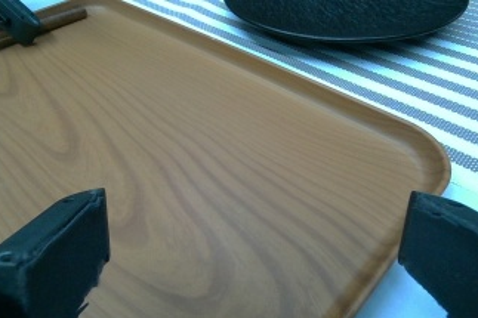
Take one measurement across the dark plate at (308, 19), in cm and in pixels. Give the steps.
Real size ≈ 15.3 cm
Opposite edges: (247, 20), (452, 20)
Apparent size = 452 − 247 = 205 px
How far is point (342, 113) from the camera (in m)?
0.201
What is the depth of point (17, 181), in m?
0.183
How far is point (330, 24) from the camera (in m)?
0.276
